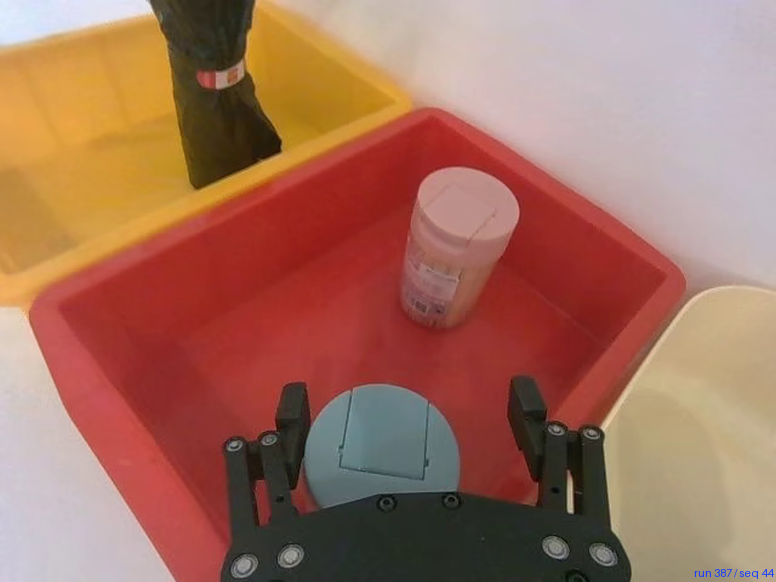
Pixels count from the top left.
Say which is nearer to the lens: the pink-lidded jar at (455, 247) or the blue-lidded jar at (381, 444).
The blue-lidded jar.
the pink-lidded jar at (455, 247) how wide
Roughly 4.6 cm.
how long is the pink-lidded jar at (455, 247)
Roughly 8.8 cm.
